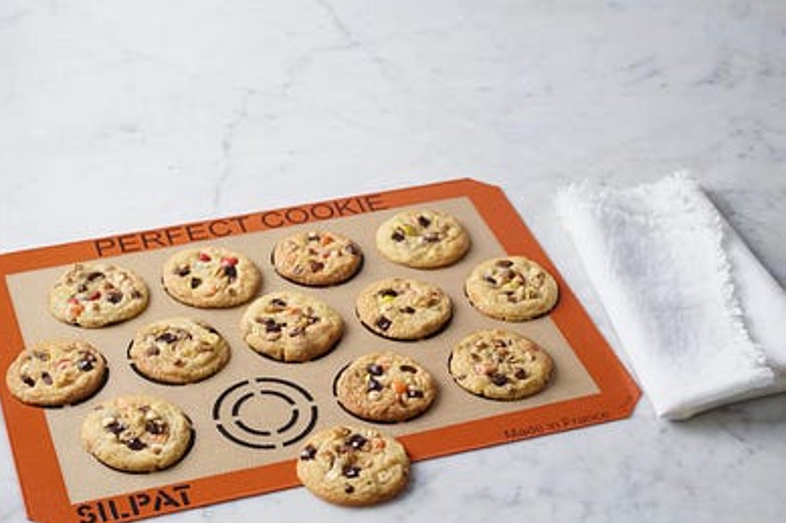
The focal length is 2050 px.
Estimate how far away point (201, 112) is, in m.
1.688
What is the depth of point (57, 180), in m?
1.607
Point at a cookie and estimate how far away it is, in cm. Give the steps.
Pixel: (136, 433)
Endpoints: (81, 431), (192, 435)
Size in pixels = √((192 − 81)² + (435 − 431)²) = 111 px
True size ≈ 7.3 cm
Depth = focal length × true size ÷ size in pixels = 2050 × 7.3 ÷ 111 = 134.8 cm
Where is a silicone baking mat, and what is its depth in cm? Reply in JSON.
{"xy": [265, 386], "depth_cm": 139.1}
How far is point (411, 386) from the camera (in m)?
1.381
